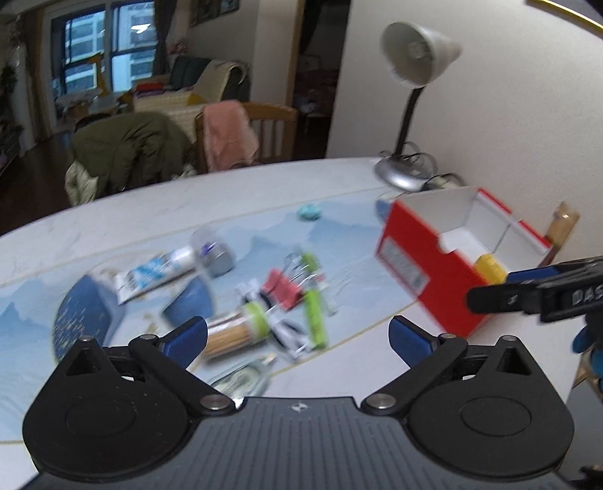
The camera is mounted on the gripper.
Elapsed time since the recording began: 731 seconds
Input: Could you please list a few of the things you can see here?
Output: Table, lamp, open box, chair, small items
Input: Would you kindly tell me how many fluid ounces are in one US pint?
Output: There are 16 US fluid ounces in one US pint.
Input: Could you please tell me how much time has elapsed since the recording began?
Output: 731 seconds have elapsed since the recording began.
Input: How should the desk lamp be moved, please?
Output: Gently, holding its base, minding the cord
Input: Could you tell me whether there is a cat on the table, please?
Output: No
Input: what's the real distance the surface at [428, 236] to the surface at [413, 209]
[millimetres]
Output: 96
